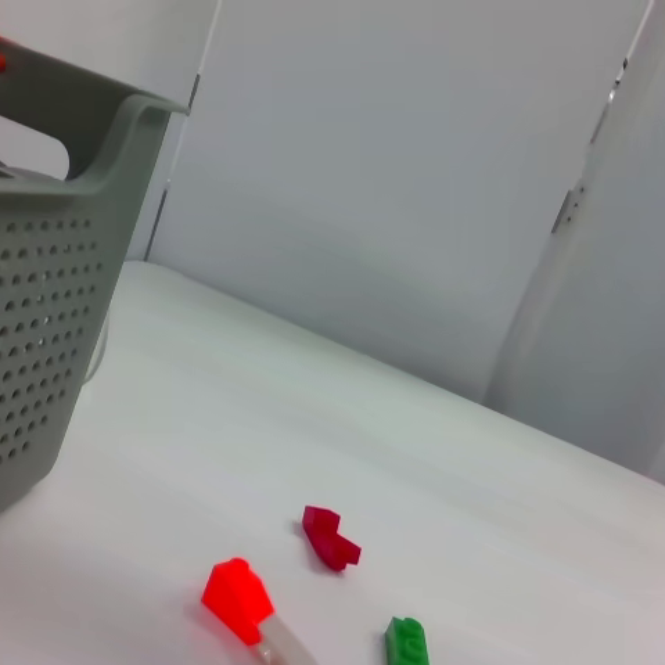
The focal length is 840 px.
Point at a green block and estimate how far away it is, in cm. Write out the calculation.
Pixel: (409, 642)
Edge pixels: (384, 640), (426, 640)
Size in pixels = 426 − 384 = 42 px
Real size ≈ 1.9 cm
Depth = focal length × real size / size in pixels = 840 × 1.9 / 42 = 38.0 cm
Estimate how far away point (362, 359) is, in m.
0.85
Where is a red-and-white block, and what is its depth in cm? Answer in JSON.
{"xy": [240, 600], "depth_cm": 35.6}
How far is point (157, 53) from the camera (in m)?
0.81
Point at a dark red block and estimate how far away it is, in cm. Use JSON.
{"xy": [330, 538], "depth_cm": 44.6}
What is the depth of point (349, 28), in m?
0.84
